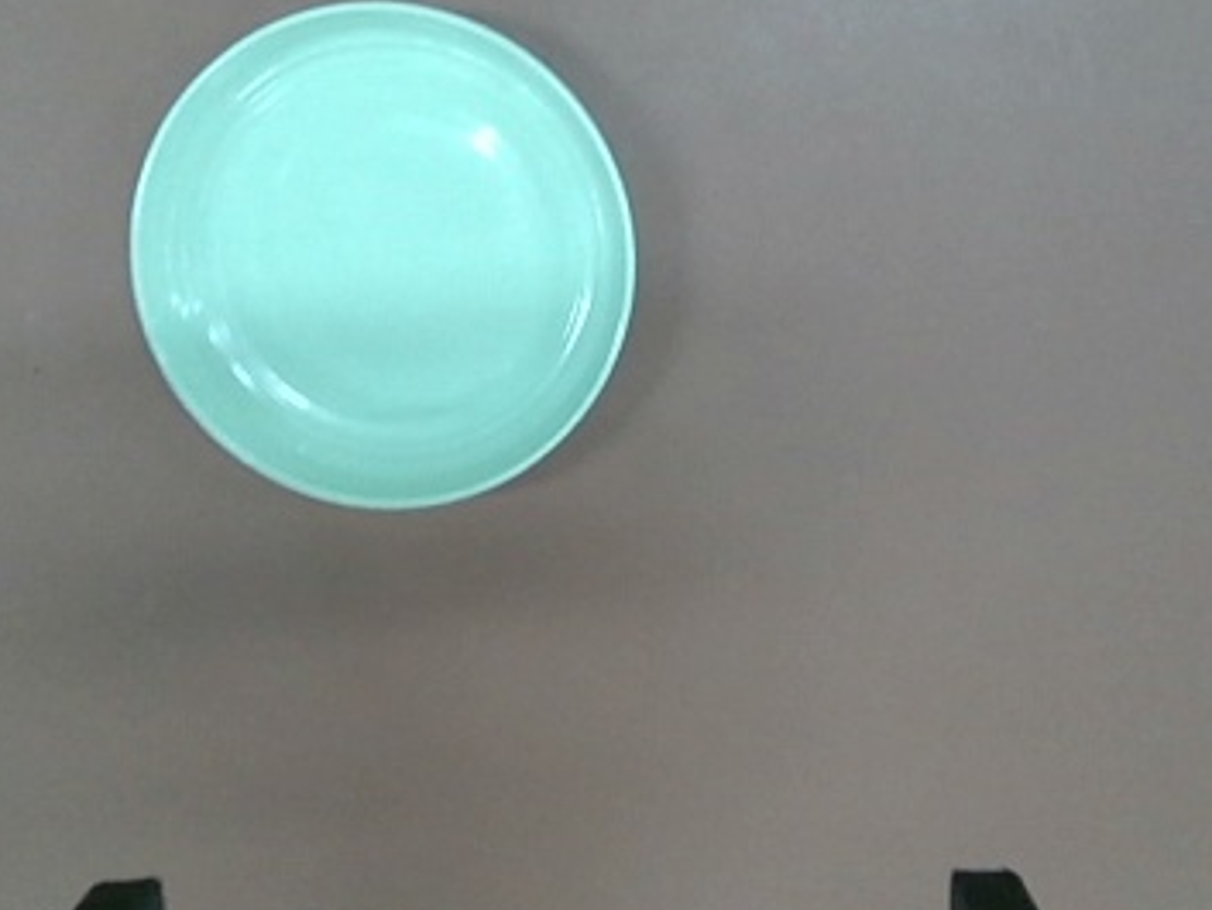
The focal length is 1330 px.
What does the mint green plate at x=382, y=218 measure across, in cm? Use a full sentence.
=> The breadth of the mint green plate at x=382, y=218 is about 19.7 centimetres.
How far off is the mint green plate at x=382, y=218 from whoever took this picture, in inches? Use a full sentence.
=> The camera is separated from the mint green plate at x=382, y=218 by 21.2 inches.
